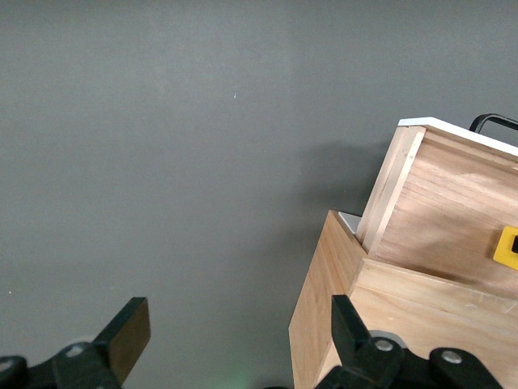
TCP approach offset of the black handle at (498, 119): 223 millimetres
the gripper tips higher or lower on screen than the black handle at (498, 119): lower
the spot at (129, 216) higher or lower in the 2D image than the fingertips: higher
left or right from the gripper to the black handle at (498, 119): right
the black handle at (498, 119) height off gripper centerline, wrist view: up 138 millimetres
